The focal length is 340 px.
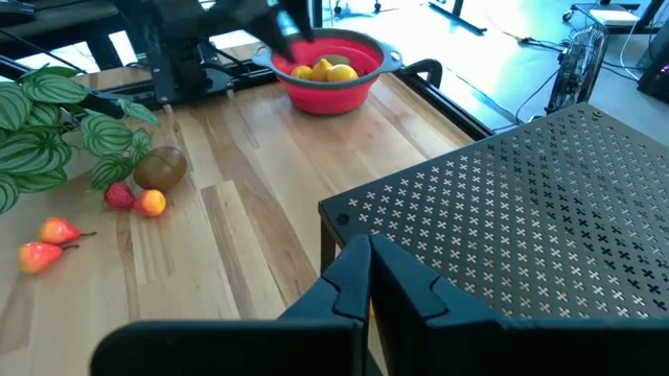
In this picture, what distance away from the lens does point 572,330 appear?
0.035 meters

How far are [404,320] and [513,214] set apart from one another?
0.221 metres

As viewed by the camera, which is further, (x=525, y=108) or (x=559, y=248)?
(x=525, y=108)

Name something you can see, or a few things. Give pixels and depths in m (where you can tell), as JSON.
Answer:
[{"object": "brown kiwi", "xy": [158, 167], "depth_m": 0.434}, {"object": "red bowl", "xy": [326, 75]}]

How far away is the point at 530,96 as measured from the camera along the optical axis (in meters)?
2.349

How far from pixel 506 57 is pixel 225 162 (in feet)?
9.528

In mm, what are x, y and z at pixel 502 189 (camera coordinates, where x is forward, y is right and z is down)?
(272, 130, 2)

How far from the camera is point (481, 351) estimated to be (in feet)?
0.130

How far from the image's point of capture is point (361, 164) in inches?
19.53

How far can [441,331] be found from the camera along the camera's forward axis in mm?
52

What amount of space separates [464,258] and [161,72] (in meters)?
0.634

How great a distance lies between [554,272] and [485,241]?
46mm

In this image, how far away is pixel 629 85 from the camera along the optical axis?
7.960ft

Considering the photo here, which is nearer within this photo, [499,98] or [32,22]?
[32,22]

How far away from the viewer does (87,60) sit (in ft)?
2.696

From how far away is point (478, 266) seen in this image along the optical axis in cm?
22.4

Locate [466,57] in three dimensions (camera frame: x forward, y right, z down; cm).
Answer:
(275.3, 102.7, -105.9)

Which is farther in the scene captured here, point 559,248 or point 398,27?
point 398,27
